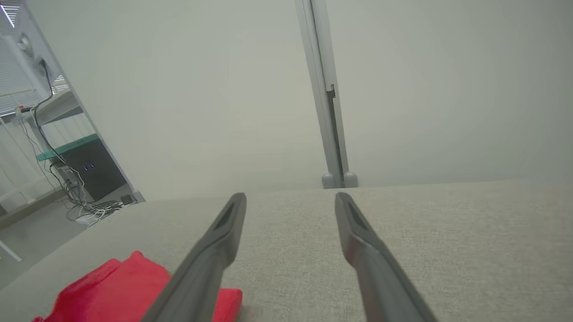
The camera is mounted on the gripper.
does the spot at (286, 284) exceed 12 in in distance from the camera
=> No.
ok so the garment at (112, 290) and the spot at (323, 171), which one is further away from the camera in this shot
=> The spot at (323, 171).
What depth would a depth sensor at the camera report for the spot at (245, 255)? Round it.
=> Approx. 11 in.
From this vantage point, how far off is the spot at (511, 217)? Round it.
=> Approx. 9 in.
In this image, which is closer: the spot at (336, 252) or the spot at (498, 34)?
=> The spot at (336, 252).
Tell me how far into the scene the spot at (113, 227) sits, measured from the camera. Round it.
=> Approx. 19 in.
